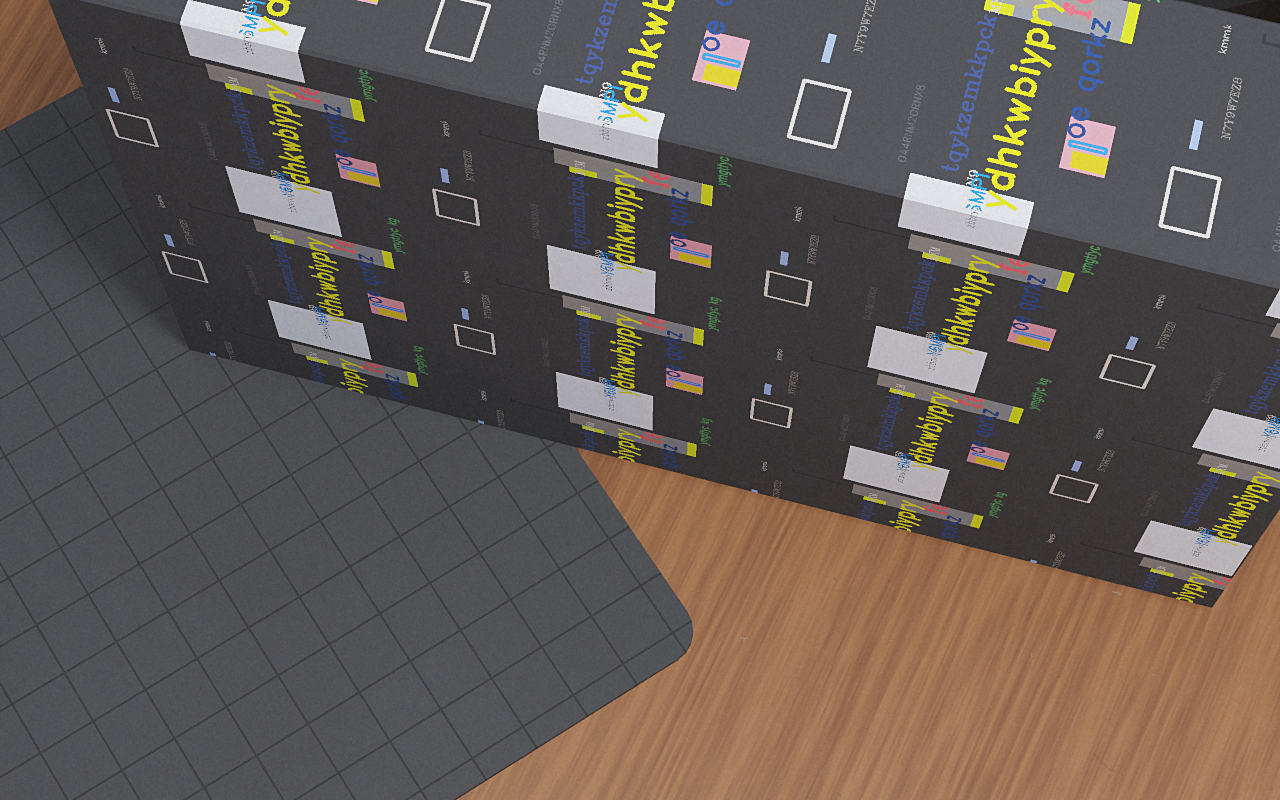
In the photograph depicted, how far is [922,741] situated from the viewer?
707mm

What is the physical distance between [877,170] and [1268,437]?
0.407ft

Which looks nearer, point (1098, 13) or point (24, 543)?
point (1098, 13)

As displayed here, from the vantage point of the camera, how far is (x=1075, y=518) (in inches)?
26.92

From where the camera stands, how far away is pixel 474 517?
2.386ft

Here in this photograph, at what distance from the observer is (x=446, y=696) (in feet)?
2.326

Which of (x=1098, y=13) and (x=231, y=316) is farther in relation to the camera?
(x=231, y=316)

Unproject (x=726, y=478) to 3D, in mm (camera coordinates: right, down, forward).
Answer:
(23, 21, 725)

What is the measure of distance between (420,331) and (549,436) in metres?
0.063

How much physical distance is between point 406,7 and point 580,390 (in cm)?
15.9

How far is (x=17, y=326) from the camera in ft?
2.453

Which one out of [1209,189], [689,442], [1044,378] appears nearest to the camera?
[1209,189]

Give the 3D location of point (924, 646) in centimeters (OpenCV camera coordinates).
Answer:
(7.6, 6.6, 71.6)

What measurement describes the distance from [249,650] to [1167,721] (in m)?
0.245

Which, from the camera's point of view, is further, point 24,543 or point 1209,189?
point 24,543

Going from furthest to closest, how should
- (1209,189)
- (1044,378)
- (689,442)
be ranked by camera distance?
(689,442), (1044,378), (1209,189)

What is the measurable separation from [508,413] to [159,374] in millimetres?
100

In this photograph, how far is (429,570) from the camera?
0.722 metres

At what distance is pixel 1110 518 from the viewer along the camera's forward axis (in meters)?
0.677

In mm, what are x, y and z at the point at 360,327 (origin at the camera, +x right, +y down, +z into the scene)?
(-72, -19, 693)

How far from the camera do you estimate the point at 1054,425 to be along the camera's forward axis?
2.073 feet

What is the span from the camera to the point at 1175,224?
54.2cm
